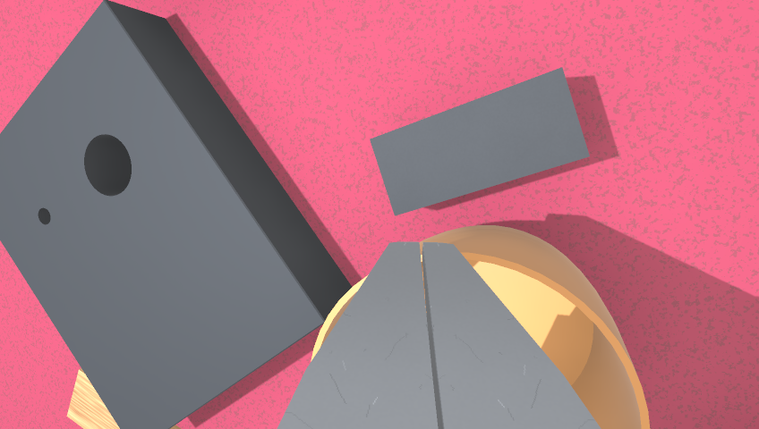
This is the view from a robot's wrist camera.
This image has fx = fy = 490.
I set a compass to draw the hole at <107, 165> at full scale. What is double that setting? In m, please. 0.03 meters.
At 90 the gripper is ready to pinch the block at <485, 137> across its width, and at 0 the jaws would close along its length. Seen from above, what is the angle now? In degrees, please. 21°.
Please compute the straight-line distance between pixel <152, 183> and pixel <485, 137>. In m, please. 0.14 meters.
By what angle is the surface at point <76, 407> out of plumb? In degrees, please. 90°.
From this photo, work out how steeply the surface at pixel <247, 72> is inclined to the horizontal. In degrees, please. 0°.
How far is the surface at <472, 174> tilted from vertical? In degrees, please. 90°.
